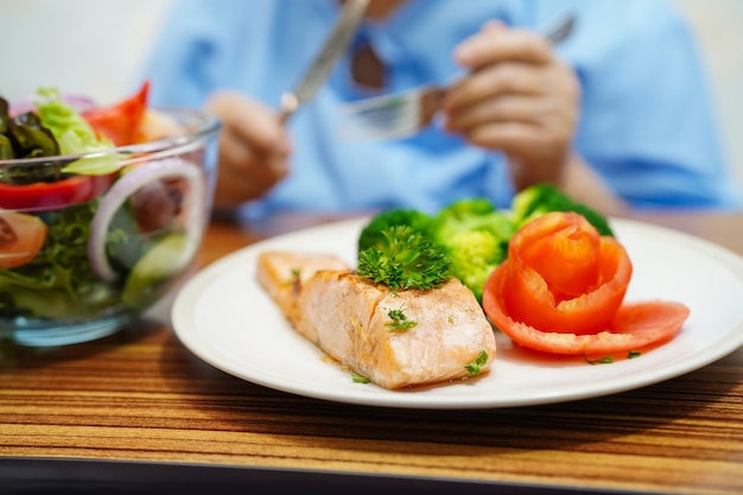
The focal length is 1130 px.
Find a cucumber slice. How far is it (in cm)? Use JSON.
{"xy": [156, 271], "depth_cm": 51.3}
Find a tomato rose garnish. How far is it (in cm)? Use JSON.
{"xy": [573, 291], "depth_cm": 46.1}
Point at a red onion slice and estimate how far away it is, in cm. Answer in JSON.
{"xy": [132, 188], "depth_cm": 48.3}
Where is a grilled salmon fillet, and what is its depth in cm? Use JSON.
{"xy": [379, 321], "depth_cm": 42.7}
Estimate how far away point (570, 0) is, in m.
0.94
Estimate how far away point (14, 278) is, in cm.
47.3
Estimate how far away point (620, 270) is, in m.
0.46
